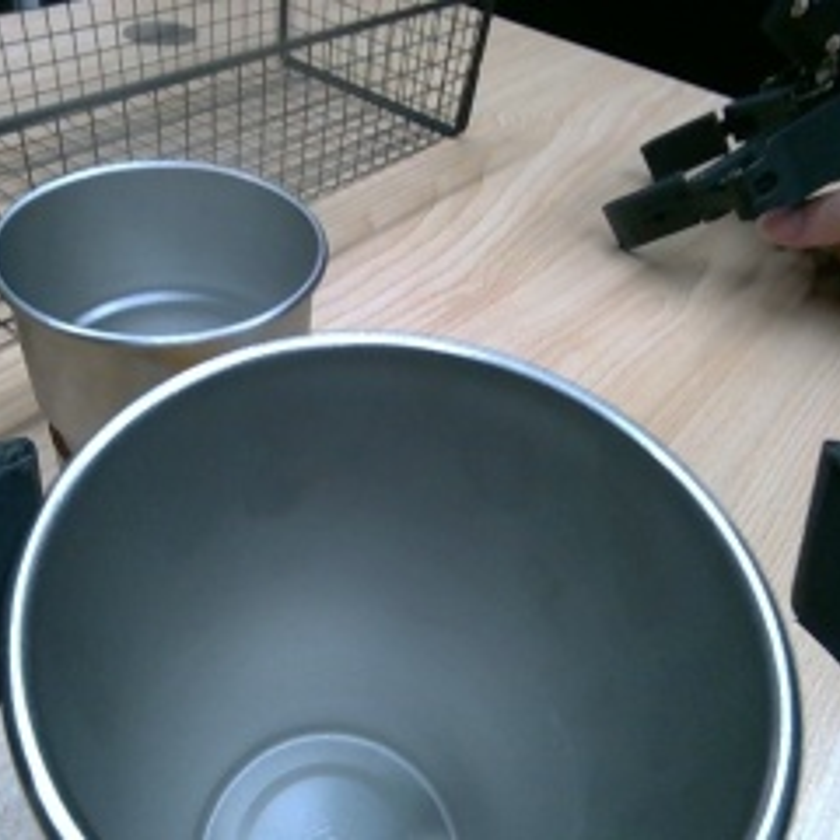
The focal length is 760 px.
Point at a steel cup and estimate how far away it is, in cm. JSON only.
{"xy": [390, 631], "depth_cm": 15.4}
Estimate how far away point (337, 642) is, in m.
0.16
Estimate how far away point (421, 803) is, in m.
0.17
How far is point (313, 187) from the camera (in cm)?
37.5
